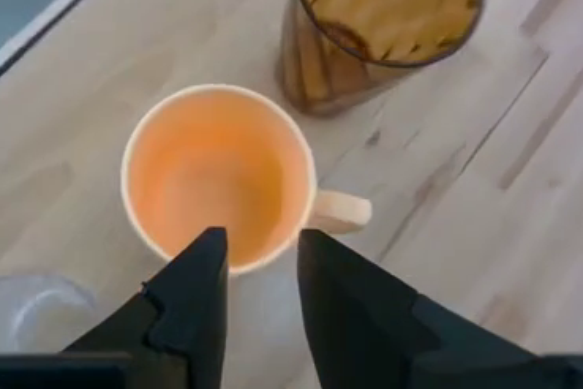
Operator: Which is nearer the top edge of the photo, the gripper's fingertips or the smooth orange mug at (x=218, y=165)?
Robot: The smooth orange mug at (x=218, y=165)
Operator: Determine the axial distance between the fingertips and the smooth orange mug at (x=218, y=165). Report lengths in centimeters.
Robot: 15.0
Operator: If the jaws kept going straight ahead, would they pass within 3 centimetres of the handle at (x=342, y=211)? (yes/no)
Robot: No
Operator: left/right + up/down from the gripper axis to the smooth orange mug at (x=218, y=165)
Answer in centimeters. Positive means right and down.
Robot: (-1.0, 3.7)
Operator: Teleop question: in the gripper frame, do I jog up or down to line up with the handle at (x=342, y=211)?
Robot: down
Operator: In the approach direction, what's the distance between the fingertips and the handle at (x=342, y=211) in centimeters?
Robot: 13.5
